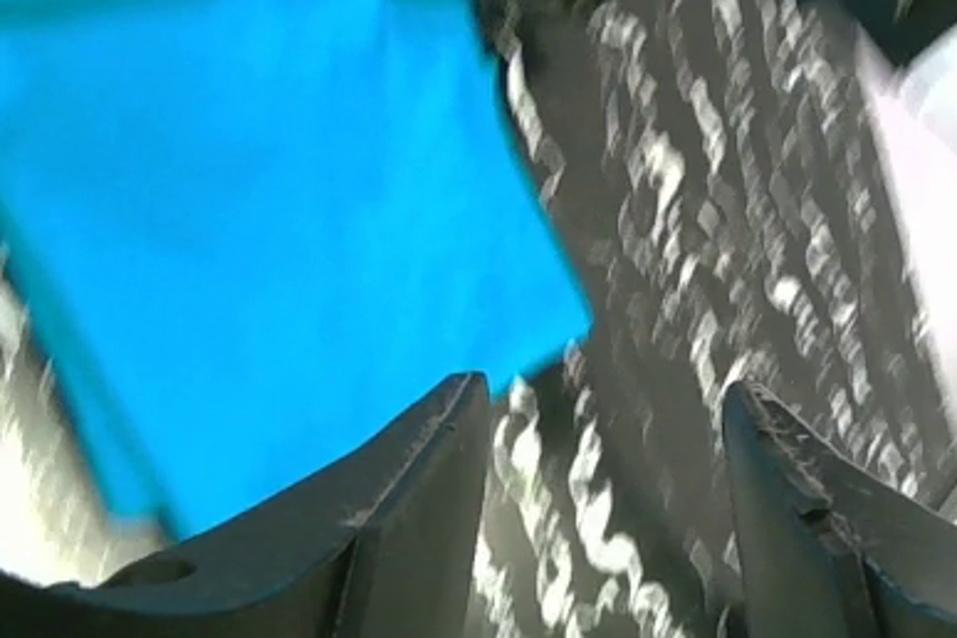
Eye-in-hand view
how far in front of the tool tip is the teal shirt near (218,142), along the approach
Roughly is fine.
The approach-axis offset between the TCP and the teal shirt near (218,142) is 18 centimeters.
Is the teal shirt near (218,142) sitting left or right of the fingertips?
The side of the gripper that the teal shirt near (218,142) is on is the left.
